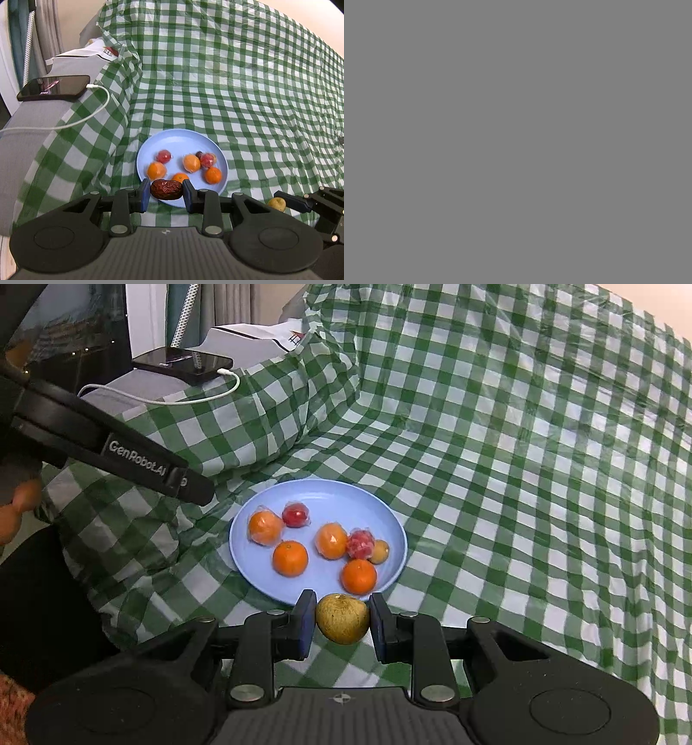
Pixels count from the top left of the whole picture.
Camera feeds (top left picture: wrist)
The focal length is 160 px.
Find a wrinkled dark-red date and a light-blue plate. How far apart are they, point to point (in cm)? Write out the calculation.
Wrinkled dark-red date: at (167, 189), depth ≈ 13.3 cm
Light-blue plate: at (183, 142), depth ≈ 39.2 cm
Offset across the image ≈ 5.7 cm
Depth offset = 39.2 - 13.3 = 25.9 cm
Distance = sqrt(offset across the image^2 + depth offset^2) = sqrt(5.7^2 + 25.9^2) = 26.5 cm
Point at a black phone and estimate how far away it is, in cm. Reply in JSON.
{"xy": [54, 87], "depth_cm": 24.1}
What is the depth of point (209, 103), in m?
0.528
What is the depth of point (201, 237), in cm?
5.5
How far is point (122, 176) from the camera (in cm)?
32.3
